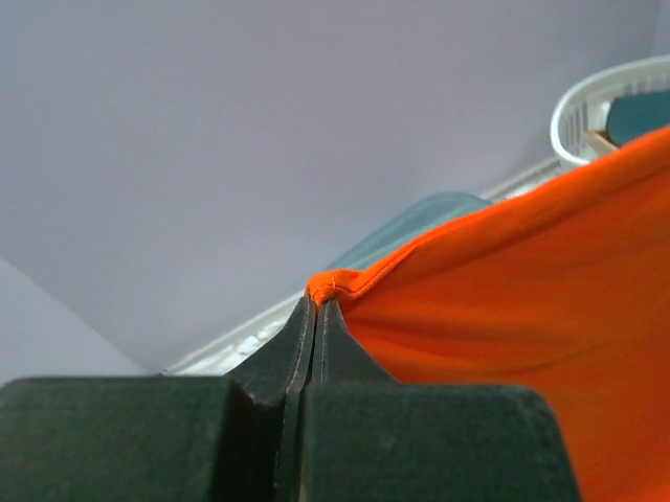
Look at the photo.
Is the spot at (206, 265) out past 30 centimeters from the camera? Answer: yes
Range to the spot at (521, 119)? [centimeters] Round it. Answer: about 80 centimeters
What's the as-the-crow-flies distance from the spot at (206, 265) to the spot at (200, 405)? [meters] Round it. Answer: about 0.72 meters
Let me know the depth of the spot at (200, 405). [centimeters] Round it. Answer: about 3 centimeters
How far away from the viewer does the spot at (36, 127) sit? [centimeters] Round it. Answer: about 51 centimeters
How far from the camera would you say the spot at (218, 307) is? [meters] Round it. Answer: about 0.78 meters
